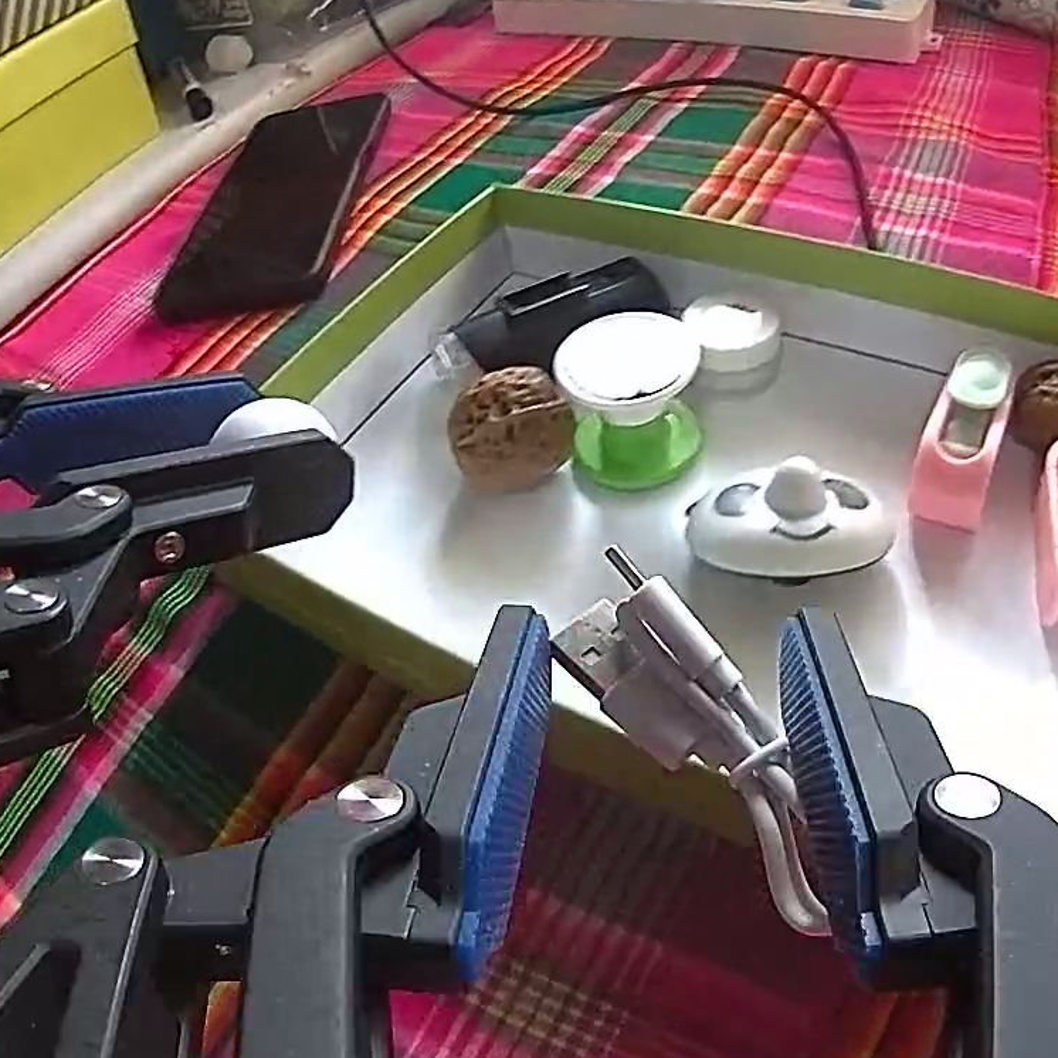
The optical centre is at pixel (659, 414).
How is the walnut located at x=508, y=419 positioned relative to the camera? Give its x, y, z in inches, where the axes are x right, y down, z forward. (-1.4, 0.0, 8.1)
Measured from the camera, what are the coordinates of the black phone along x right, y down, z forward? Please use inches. (-6.1, -2.7, 12.5)
